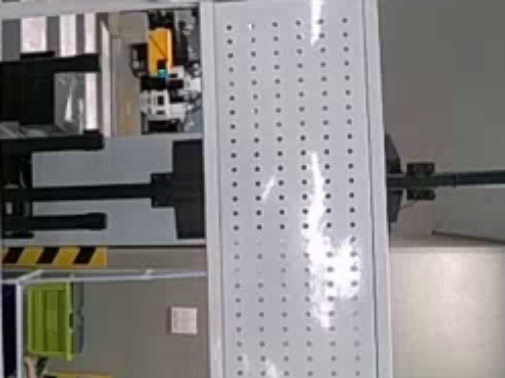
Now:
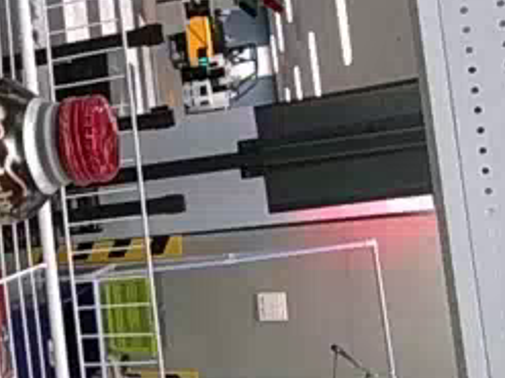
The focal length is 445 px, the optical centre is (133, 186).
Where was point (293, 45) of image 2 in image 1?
hidden
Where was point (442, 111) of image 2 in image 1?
[213, 211]
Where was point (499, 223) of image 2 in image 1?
[242, 295]
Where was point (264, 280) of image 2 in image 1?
[179, 296]
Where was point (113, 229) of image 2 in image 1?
[43, 237]
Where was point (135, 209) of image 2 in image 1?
[63, 223]
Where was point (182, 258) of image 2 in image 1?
[104, 270]
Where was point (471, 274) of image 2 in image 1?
[220, 329]
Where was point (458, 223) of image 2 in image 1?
[216, 292]
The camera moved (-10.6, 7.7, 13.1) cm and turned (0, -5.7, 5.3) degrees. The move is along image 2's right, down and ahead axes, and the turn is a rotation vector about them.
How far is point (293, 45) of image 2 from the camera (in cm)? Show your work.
Match in image 1: hidden, so can't triangulate
Depth ~ 781.4 cm
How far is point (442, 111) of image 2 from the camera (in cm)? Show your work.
Match in image 1: (213, 211)
Lens distortion: small
Corrected for the turn = (213, 211) rotated by (0, 5.7, -5.3) degrees = (262, 202)
Shift in x = 262 - 442 = -180 px
Pixels from centre = 262 - 133 = 129 px
Depth = (focal length * move right - pixels from centre * move ahead) / shift = (445 * (-10.6) - 129 * 13.1) / (-180) = (-4717 - 1689.9) / (-180) = -6406.9 / (-180) = 35.6 cm
